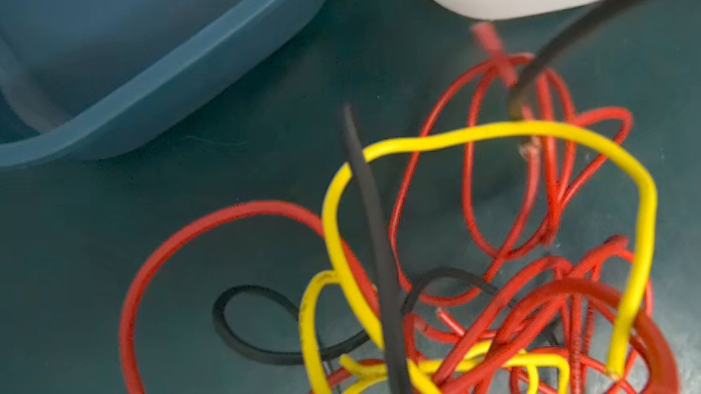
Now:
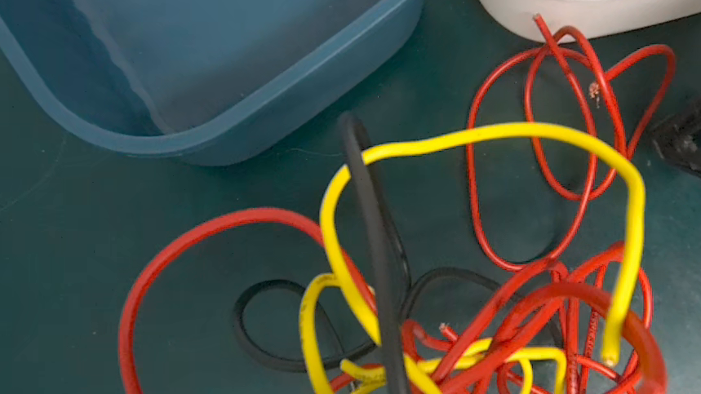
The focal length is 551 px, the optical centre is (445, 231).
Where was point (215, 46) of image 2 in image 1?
[85, 9]
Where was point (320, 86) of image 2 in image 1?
[205, 74]
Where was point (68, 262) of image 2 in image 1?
out of view
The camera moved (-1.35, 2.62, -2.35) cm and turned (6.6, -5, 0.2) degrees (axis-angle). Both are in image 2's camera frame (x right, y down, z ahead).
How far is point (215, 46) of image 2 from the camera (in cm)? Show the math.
Same point in image 1: (85, 9)
Lens distortion: small, but non-square pixels can throw off triangulation
Estimated depth ≈ 25.4 cm
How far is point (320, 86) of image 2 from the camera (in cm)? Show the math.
Same point in image 1: (205, 74)
Lens distortion: small, but non-square pixels can throw off triangulation
Estimated depth ≈ 21.0 cm
